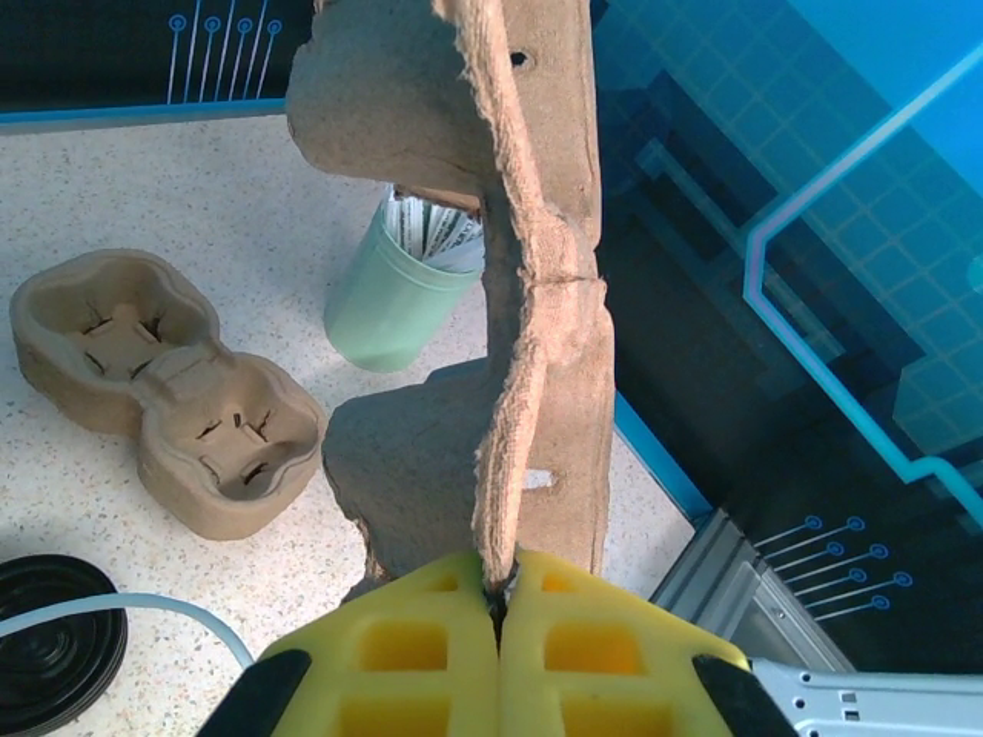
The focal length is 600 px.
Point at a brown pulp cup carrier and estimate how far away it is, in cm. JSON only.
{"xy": [114, 330], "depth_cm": 42.4}
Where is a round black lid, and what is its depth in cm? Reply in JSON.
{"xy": [59, 664], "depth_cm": 32.8}
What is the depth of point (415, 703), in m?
0.057
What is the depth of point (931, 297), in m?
0.528
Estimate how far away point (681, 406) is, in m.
0.728
